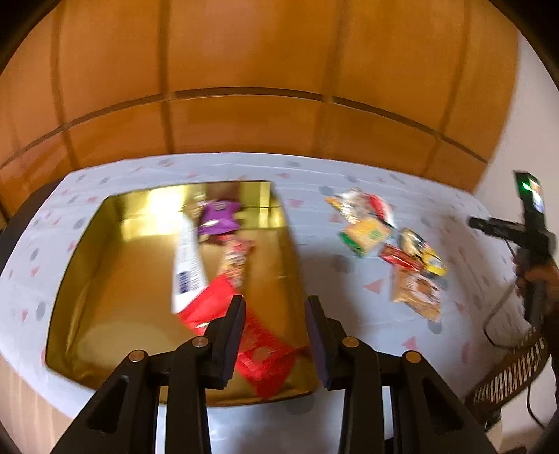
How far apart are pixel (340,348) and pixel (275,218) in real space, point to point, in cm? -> ~23.2 centimetres
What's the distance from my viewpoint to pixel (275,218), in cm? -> ~29.2 centimetres
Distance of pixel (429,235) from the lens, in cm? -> ~36.4 centimetres
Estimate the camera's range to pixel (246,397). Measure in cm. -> ~16.1 centimetres
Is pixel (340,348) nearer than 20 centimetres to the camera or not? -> yes
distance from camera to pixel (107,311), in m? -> ~0.194 metres
